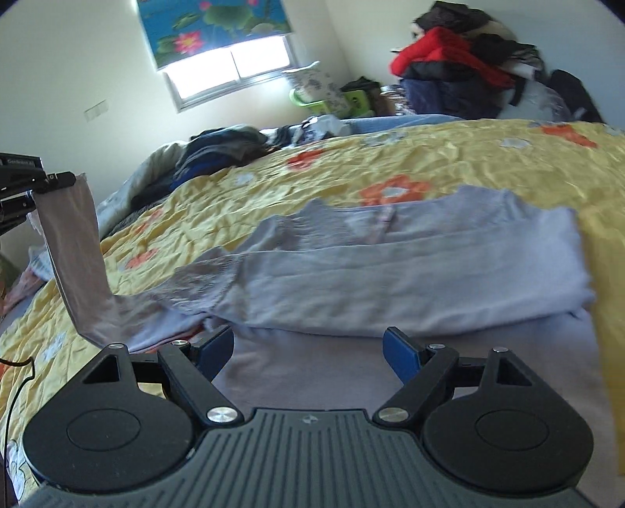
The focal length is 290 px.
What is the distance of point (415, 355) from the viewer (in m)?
0.095

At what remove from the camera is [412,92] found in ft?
4.063

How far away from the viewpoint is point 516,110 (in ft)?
3.436

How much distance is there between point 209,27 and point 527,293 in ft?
8.334

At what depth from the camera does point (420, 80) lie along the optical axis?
1193 mm

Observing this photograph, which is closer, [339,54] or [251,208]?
[251,208]

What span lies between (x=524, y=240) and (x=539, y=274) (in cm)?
4.4

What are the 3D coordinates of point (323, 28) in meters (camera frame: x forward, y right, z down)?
(2.112, 0.140, -2.211)

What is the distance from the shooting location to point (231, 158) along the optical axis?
0.748m

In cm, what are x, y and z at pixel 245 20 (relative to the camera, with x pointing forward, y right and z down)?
(174.6, -51.9, -198.2)

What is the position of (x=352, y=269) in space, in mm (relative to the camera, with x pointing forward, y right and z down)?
(243, 37, 7)

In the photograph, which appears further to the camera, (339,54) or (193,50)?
(339,54)

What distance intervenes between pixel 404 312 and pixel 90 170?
2.241m

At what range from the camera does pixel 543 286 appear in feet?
0.493

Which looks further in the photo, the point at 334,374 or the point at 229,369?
the point at 229,369

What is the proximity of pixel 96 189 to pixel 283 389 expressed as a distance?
219.7 centimetres

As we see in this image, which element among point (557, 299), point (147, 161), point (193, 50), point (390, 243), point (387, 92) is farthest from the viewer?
point (193, 50)

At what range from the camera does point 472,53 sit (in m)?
1.020

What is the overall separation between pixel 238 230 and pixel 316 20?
2776mm

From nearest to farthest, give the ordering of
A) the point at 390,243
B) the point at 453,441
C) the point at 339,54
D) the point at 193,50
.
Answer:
1. the point at 453,441
2. the point at 390,243
3. the point at 193,50
4. the point at 339,54

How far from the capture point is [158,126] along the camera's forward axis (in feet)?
5.765

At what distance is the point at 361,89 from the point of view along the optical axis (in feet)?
6.931

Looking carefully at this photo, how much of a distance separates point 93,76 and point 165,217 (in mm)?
1875
